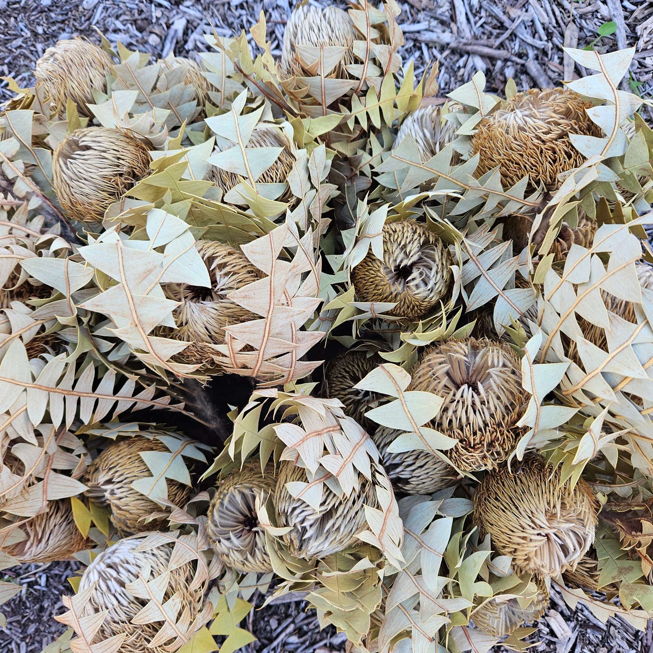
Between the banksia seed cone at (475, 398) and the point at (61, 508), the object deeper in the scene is the point at (61, 508).
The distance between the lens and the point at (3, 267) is 523 millimeters.
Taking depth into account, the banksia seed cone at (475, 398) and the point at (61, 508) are 348 millimeters apart.
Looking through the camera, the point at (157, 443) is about 591 millimeters away.
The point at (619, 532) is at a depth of 555 millimeters.
